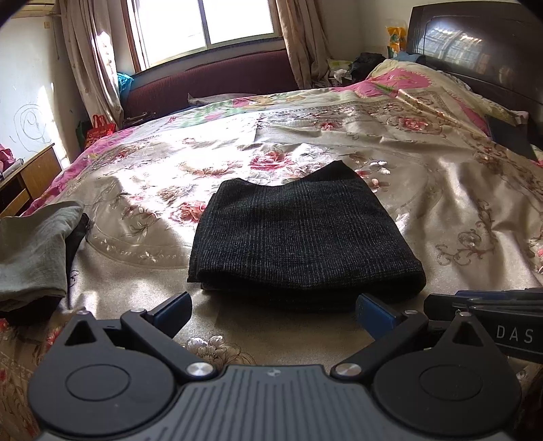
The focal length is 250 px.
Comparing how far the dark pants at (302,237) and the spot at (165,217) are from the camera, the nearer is the dark pants at (302,237).
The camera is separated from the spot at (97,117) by 1711 mm.
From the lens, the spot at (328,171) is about 337 mm away.
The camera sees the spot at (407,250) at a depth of 215 mm.
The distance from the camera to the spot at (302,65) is 1798 mm.
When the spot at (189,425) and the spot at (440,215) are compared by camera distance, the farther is the spot at (440,215).
